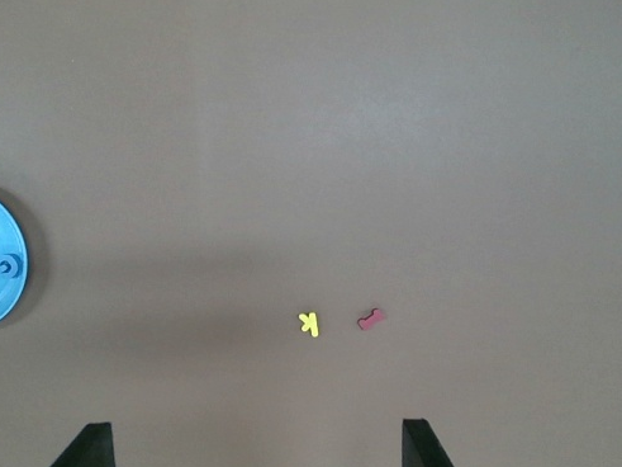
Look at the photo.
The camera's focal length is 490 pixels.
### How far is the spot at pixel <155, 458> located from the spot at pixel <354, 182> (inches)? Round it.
About 18 inches

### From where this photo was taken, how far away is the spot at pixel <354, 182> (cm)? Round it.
About 63 centimeters

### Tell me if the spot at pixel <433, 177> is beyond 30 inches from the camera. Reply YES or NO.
NO

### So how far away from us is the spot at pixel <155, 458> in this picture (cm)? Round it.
About 67 centimeters

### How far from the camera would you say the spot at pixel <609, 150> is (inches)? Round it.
About 25 inches

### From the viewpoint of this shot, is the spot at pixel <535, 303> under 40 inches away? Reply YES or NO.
YES

